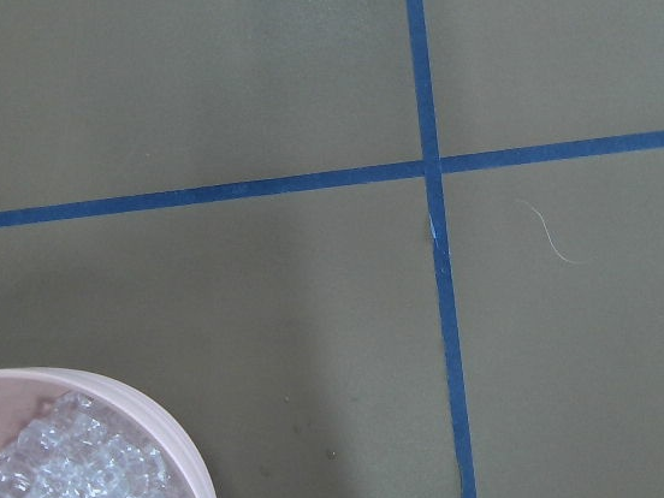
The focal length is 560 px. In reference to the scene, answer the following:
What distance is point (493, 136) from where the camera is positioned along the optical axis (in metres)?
0.34

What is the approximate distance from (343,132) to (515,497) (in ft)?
0.82

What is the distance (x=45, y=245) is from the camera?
1.179 ft

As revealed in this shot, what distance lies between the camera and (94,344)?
35.9cm

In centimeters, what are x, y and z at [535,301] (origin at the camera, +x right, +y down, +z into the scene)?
(12.5, 3.2, 34.5)

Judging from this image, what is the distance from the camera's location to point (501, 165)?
344mm

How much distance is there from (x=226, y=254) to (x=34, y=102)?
161 mm

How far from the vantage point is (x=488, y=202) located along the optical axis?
13.58 inches

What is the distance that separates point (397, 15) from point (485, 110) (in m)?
0.08

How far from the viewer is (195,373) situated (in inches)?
14.03

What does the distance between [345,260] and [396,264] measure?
1.24 inches

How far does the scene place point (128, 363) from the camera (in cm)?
35.8

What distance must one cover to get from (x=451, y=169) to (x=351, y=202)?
0.214ft

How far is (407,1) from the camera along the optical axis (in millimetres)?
344

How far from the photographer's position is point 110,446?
320 mm

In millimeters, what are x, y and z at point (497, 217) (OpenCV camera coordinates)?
(102, -20, 345)

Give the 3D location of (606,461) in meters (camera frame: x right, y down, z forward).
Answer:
(0.168, 0.130, 0.346)

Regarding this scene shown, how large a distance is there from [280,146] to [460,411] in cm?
20.0
